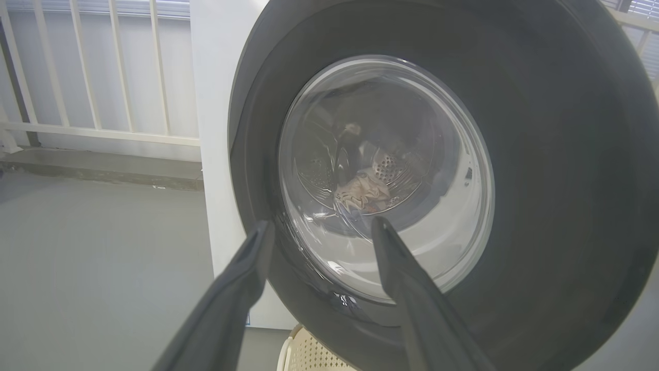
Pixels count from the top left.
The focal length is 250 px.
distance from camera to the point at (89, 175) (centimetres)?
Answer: 123.5 centimetres
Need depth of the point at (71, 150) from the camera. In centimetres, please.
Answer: 133.9 centimetres
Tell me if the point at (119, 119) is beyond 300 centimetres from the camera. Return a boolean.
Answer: false
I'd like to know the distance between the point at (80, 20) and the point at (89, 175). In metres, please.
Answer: 0.714 metres
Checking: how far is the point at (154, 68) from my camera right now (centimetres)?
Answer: 111.3 centimetres
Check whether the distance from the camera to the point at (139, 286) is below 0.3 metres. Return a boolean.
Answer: false
